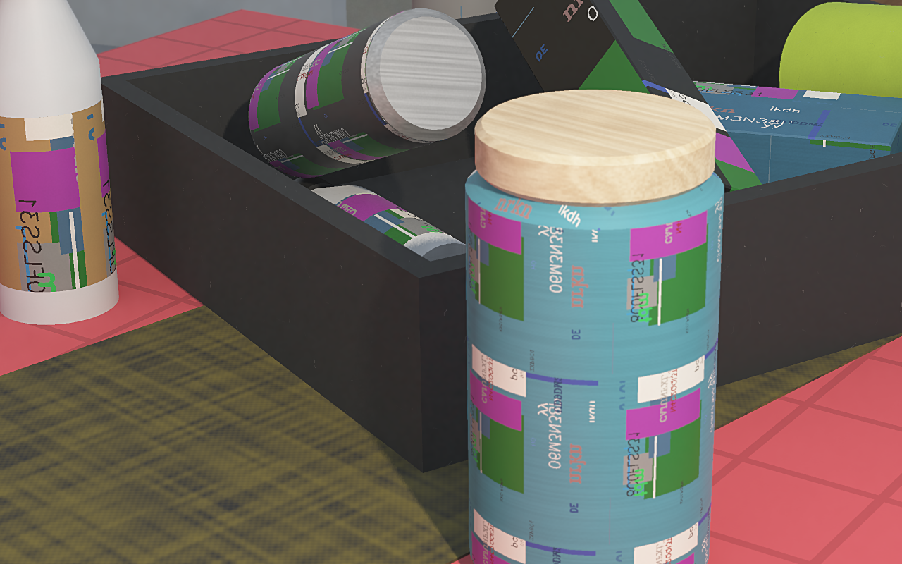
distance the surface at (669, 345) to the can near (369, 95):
230 mm
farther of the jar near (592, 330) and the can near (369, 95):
The can
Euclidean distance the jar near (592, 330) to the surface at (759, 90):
367 mm
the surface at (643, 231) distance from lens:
549 mm
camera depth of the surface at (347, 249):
707 mm
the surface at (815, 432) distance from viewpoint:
720 mm
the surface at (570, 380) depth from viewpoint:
565 mm
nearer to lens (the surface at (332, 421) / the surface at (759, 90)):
The surface at (332, 421)
